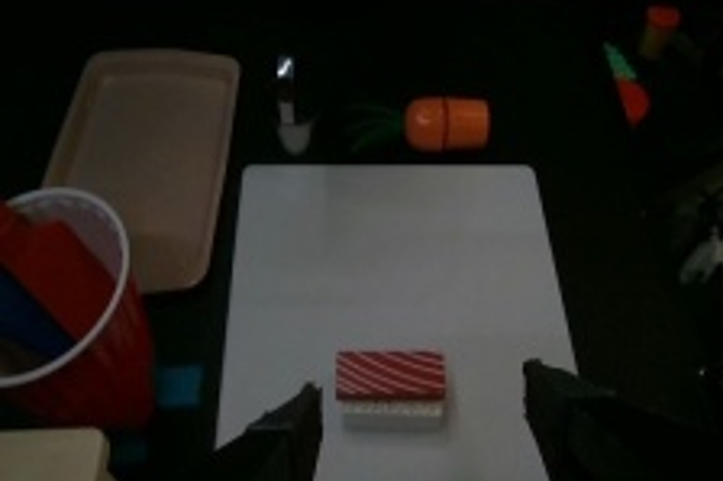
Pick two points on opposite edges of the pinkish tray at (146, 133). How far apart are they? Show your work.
True size ~ 14.7 cm
Edge pixels: (55, 151), (220, 181)
Size in pixels = sqrt((220 - 55)**2 + (181 - 151)**2) = 168 px
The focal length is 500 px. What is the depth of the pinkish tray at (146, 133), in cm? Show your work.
Distance from the camera = focal length * true size / size in pixels = 500 * 14.7 / 168 = 43.8 cm
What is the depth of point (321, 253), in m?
0.423
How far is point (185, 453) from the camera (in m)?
0.345
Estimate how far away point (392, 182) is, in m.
0.462
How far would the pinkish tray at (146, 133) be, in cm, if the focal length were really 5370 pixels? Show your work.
Distance from the camera = focal length * true size / size in pixels = 5370 * 14.7 / 168 = 469.9 cm
